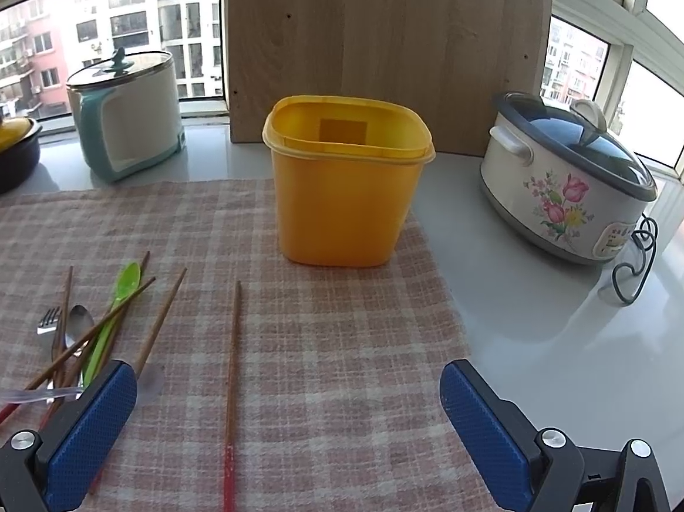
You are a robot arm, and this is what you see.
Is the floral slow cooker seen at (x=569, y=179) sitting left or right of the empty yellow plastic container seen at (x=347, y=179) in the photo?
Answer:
right
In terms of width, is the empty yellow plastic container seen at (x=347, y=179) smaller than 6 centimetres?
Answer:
no
